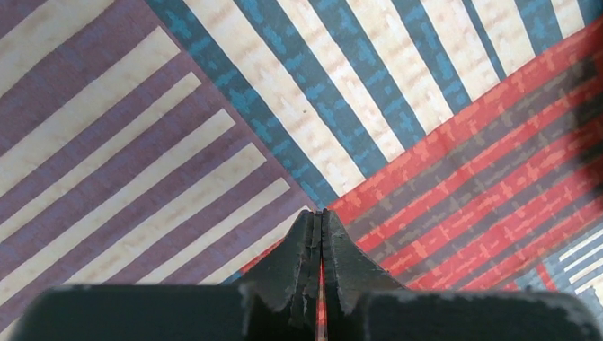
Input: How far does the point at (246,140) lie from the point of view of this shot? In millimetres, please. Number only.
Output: 157
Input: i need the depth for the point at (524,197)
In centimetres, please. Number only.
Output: 18
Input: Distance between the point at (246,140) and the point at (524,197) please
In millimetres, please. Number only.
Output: 137
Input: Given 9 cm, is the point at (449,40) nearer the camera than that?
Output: no
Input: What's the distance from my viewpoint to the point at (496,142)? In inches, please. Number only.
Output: 7
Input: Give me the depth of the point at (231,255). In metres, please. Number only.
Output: 0.18
